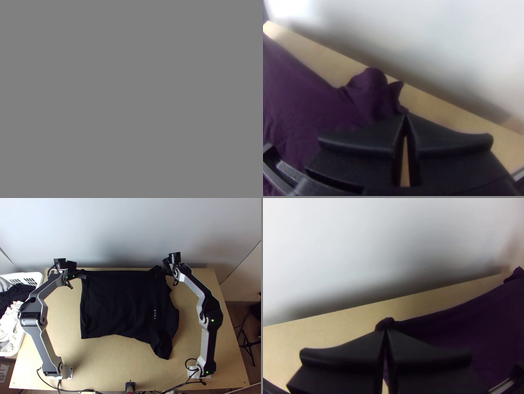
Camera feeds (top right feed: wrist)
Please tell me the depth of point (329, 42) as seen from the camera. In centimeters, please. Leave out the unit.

38.9

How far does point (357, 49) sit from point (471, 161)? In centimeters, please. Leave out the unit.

39.7

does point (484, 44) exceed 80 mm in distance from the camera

Yes

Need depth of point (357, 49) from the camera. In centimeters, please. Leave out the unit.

36.1

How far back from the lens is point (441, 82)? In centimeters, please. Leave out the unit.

33.4

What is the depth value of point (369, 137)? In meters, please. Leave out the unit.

0.049

